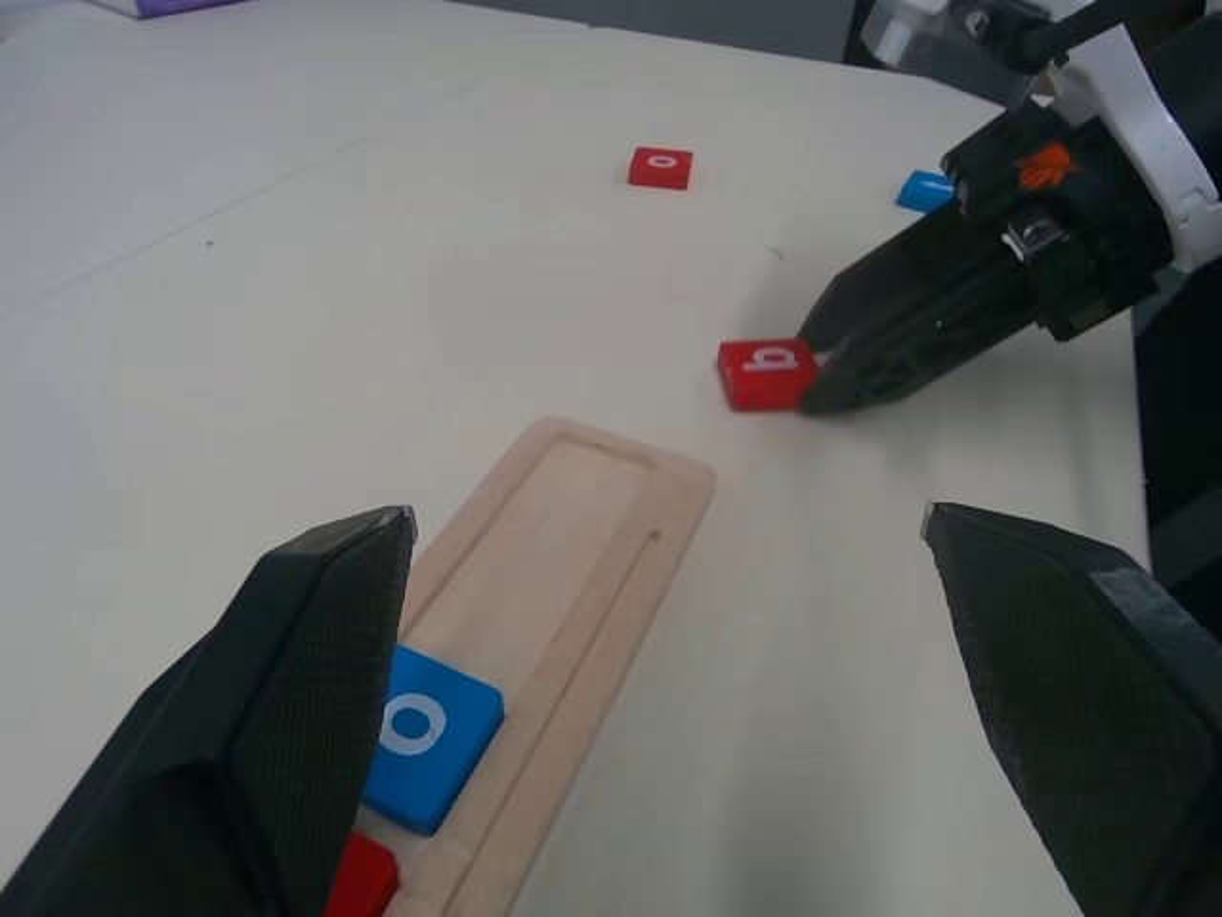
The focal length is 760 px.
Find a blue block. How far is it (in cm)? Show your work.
Location: (443, 715)
Edges: (389, 817), (455, 671)
Size in the image = √((455 − 389)² + (817 − 671)²) = 160 px
True size ≈ 3.1 cm
Distance from the camera = focal length × true size ÷ size in the image = 760 × 3.1 ÷ 160 = 14.7 cm
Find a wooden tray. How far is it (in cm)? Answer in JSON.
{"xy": [537, 593], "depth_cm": 18.7}
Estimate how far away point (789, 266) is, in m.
0.327
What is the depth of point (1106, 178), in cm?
18.7
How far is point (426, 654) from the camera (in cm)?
17.4
